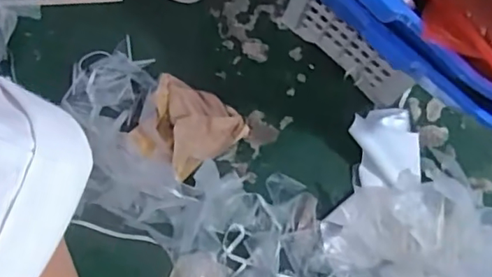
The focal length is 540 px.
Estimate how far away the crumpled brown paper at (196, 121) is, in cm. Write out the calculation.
Opposite edges: (159, 77), (242, 139)
Real size ≈ 21.0 cm
Apparent size = √((242 − 159)² + (139 − 77)²) = 104 px
Depth = focal length × real size / apparent size = 540 × 21.0 / 104 = 109.0 cm
